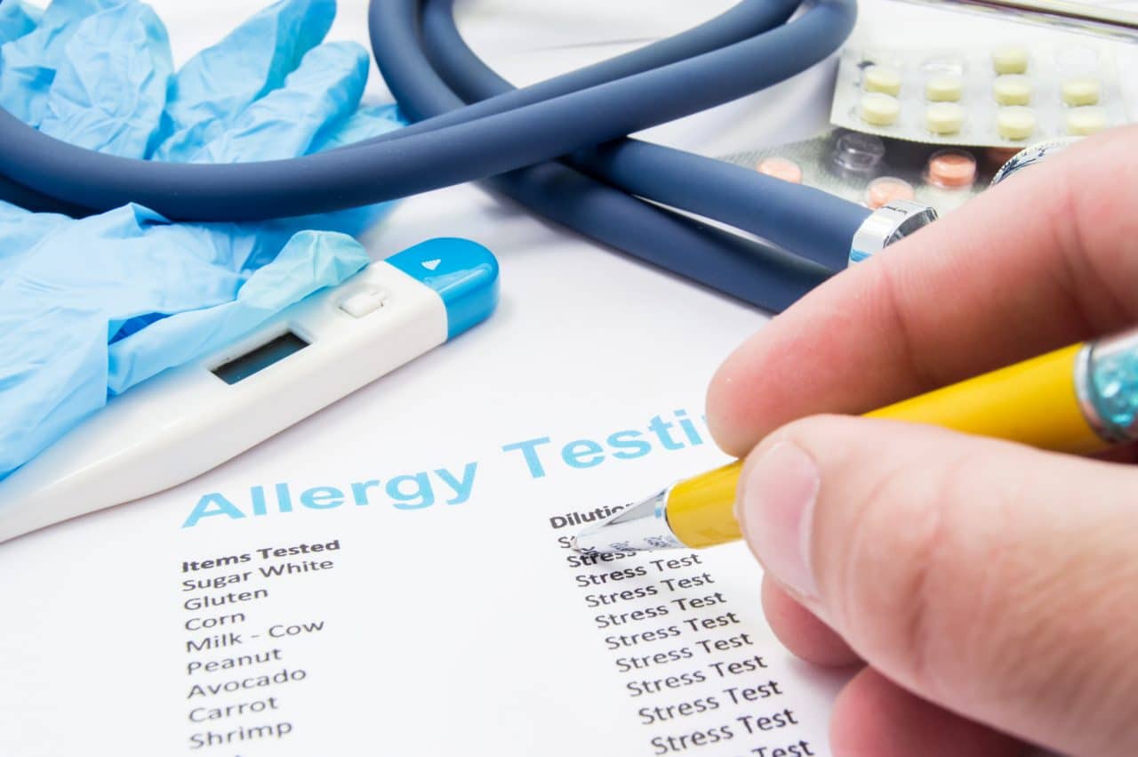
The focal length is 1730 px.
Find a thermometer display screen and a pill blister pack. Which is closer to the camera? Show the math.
Thermometer display screen: pixel (260, 358), depth ≈ 29.9 cm
Pill blister pack: pixel (881, 167), depth ≈ 36.3 cm
Comparison: 29.9 < 36.3
Closer to the camera: thermometer display screen
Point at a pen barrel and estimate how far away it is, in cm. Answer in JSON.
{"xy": [1012, 406], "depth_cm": 20.8}
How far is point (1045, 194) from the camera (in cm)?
24.4
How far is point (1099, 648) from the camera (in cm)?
19.1
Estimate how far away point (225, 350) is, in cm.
29.8
